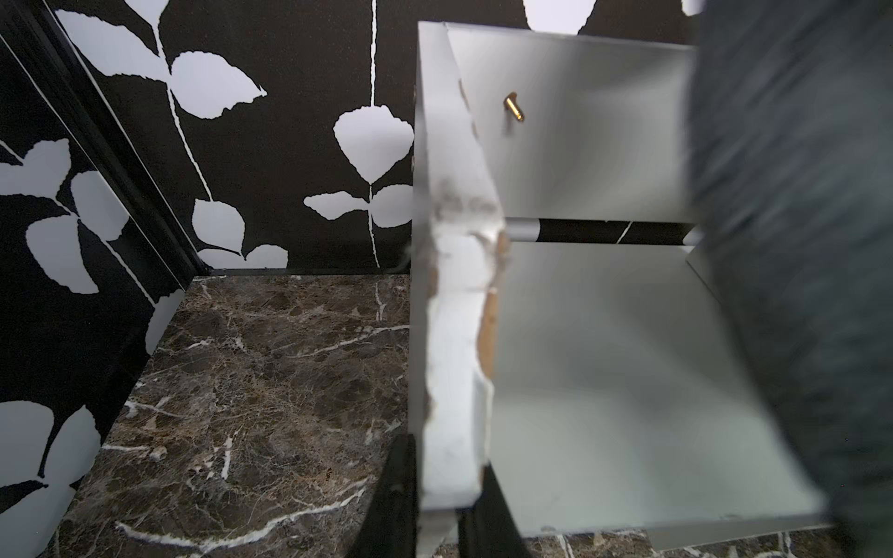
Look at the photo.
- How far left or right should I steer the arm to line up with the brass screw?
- right by 3.1 cm
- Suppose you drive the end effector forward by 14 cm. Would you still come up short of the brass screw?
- no
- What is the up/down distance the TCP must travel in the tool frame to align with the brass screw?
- up by 8.8 cm
